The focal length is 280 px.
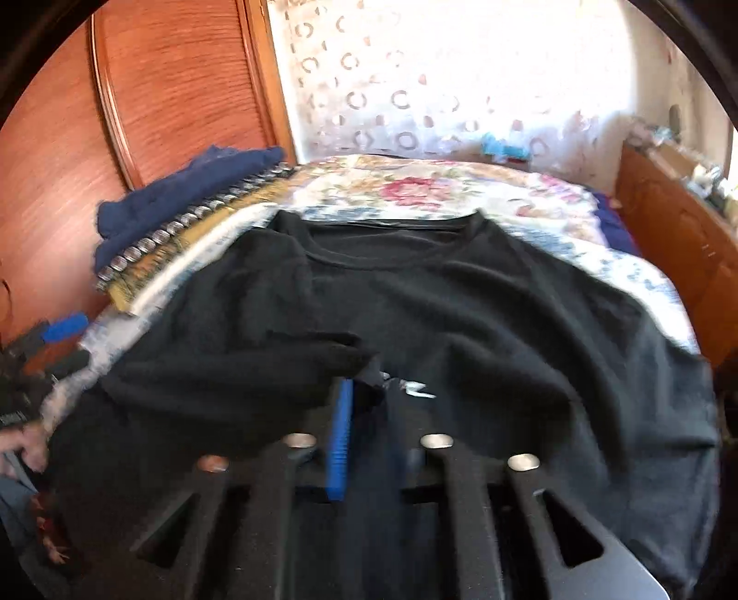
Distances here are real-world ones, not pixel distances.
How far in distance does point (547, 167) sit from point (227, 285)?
1.943 metres

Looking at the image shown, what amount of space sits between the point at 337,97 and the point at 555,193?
1.547m

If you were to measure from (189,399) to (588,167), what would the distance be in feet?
6.966

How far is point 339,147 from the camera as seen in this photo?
1.867 meters

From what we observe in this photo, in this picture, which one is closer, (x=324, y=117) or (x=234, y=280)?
(x=234, y=280)

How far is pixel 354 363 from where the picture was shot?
179mm

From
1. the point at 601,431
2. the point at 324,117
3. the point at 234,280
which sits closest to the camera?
the point at 601,431

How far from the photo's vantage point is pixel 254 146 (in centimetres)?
100.6

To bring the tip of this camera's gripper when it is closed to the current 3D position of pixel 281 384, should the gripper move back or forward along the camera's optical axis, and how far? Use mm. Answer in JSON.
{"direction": "forward", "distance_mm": 46}

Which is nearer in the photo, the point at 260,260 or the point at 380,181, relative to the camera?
the point at 260,260

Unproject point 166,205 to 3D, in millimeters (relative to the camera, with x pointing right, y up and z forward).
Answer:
(-251, 136, 272)

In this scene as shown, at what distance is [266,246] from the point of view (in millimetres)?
282

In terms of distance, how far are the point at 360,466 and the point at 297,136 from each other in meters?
2.339

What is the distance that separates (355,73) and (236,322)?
1.972 m

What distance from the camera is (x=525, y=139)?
1342 millimetres

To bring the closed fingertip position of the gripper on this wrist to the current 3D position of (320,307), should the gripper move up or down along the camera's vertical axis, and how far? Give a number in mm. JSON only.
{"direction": "up", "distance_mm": 42}

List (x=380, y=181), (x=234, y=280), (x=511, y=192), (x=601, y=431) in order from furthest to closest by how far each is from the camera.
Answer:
(x=380, y=181)
(x=511, y=192)
(x=234, y=280)
(x=601, y=431)

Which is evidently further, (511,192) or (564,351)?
(511,192)

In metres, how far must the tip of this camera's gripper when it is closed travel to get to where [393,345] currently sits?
0.063

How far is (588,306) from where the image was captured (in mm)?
188

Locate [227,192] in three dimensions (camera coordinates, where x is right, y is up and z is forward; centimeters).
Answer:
(-18.6, 16.1, 32.3)

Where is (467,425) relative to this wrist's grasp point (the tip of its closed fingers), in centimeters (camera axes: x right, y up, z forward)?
(5.5, -2.6, 1.8)

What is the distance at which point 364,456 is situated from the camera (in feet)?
0.463

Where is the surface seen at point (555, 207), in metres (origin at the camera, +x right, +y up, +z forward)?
(0.668, 0.383, 0.819)

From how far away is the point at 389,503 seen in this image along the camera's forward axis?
12.5cm

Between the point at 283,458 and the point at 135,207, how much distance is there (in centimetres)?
43.8

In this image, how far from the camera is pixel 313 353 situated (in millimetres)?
187
